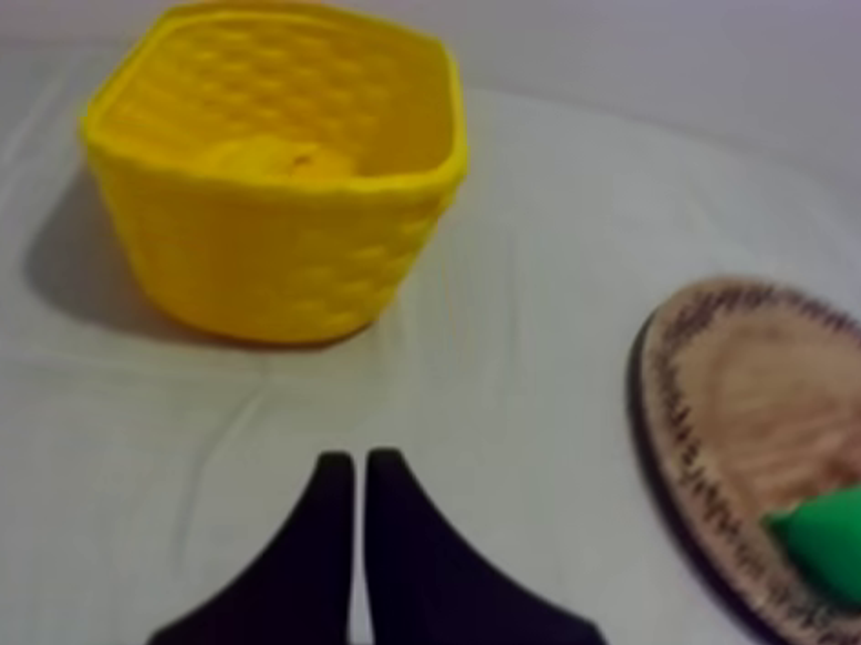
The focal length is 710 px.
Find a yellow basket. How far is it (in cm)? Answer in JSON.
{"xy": [276, 119], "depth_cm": 50.5}
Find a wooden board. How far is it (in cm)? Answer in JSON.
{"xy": [774, 390], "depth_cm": 42.0}
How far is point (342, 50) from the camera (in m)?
0.47
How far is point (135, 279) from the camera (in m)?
0.42
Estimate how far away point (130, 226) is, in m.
0.34
